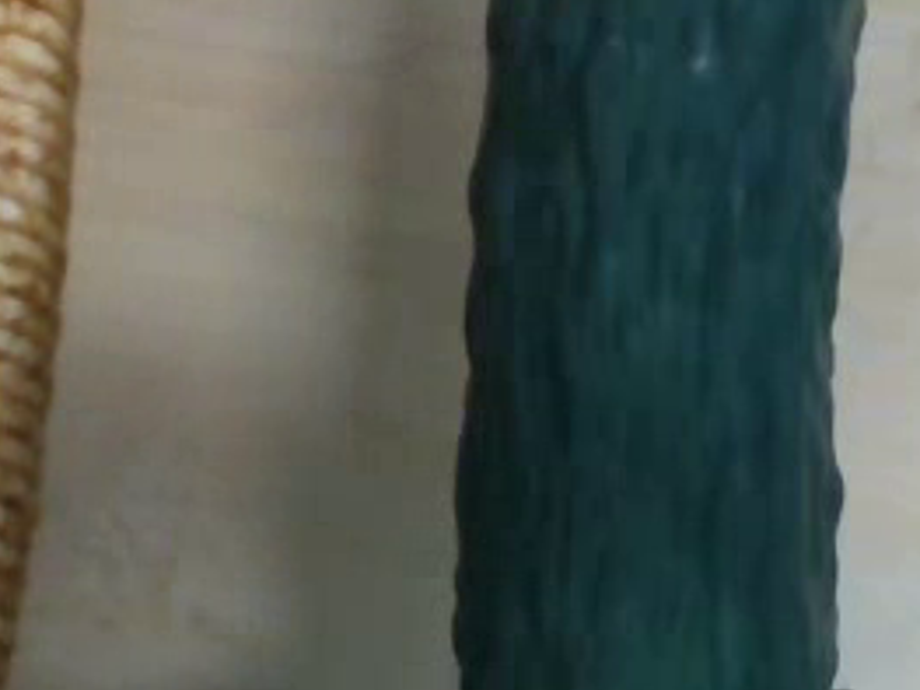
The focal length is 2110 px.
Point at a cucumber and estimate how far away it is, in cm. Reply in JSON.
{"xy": [669, 369], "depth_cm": 16.9}
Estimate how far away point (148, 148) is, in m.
0.259
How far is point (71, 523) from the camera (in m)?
0.252
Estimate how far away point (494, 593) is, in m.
0.174
